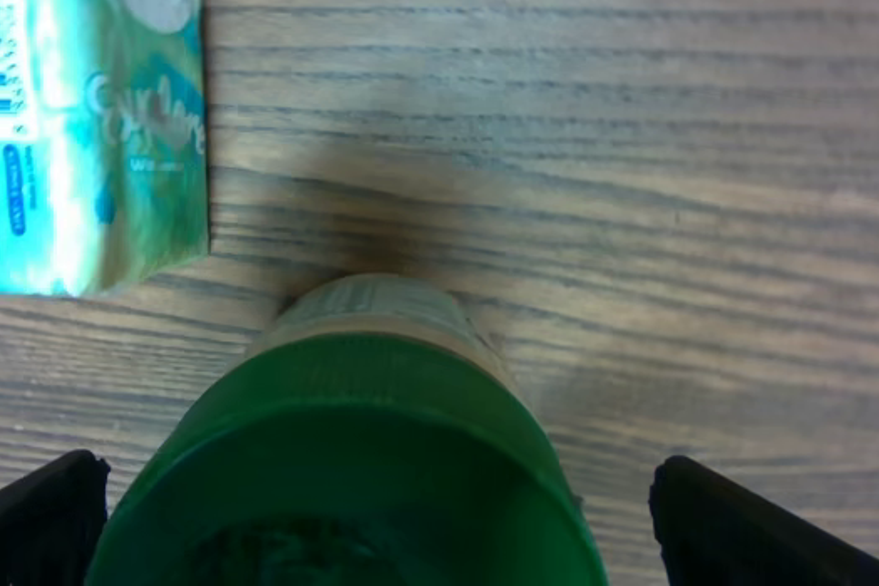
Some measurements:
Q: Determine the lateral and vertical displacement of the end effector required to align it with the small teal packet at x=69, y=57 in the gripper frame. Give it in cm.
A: The sideways and vertical offset from the gripper's axis to the small teal packet at x=69, y=57 is 5.2 centimeters to the left and 6.8 centimeters up.
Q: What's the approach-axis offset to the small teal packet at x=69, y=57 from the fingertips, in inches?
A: About 0.9 inches along the axis.
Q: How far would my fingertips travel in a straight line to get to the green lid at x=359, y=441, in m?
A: The green lid at x=359, y=441 is 0.036 meters away.
